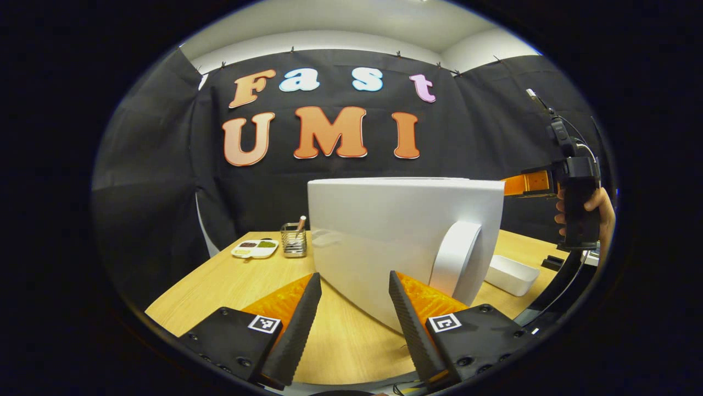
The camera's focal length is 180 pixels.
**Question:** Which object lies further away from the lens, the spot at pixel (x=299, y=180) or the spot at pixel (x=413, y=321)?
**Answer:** The spot at pixel (x=299, y=180)

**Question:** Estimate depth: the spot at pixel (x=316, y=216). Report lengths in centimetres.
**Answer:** Around 35.8 centimeters

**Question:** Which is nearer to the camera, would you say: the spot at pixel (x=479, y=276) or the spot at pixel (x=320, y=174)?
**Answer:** The spot at pixel (x=479, y=276)

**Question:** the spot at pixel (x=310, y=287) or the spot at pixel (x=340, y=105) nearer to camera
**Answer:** The spot at pixel (x=310, y=287)

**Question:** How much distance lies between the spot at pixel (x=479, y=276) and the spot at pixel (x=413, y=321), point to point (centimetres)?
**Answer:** Around 9.1 centimeters

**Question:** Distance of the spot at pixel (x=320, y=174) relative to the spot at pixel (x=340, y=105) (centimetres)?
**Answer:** Around 44.6 centimeters

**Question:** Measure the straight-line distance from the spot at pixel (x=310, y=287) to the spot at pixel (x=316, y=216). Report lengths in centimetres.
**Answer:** Around 25.0 centimeters

